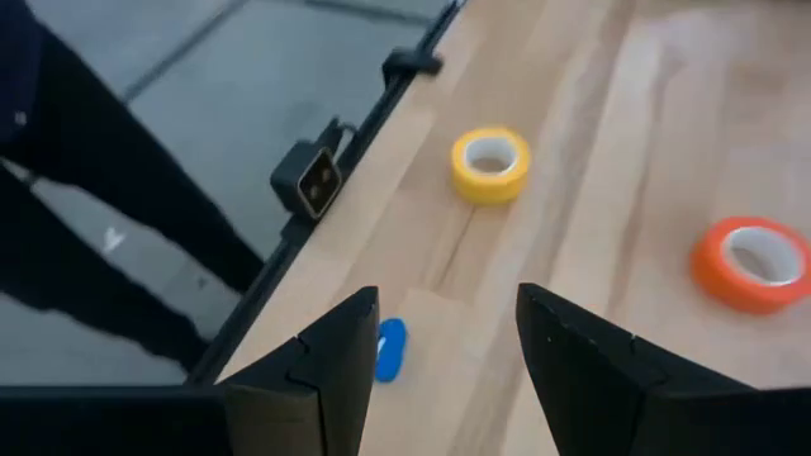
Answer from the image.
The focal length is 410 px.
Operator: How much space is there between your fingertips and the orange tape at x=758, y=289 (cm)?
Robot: 25.1 centimeters.
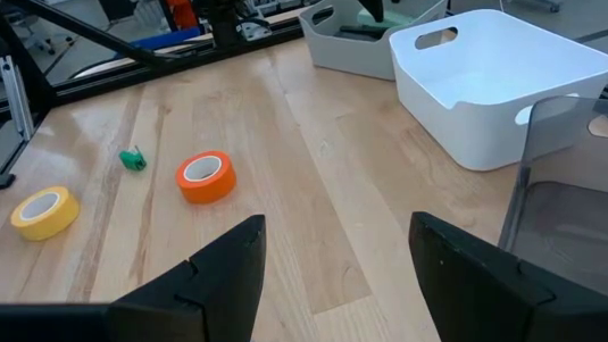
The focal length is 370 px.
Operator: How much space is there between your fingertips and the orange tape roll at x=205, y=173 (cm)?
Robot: 32.1 centimeters.
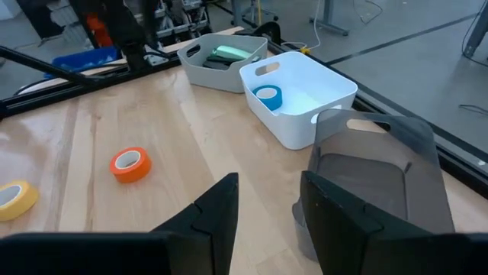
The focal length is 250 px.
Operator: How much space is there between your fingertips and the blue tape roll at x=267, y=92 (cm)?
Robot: 41.3 centimeters.
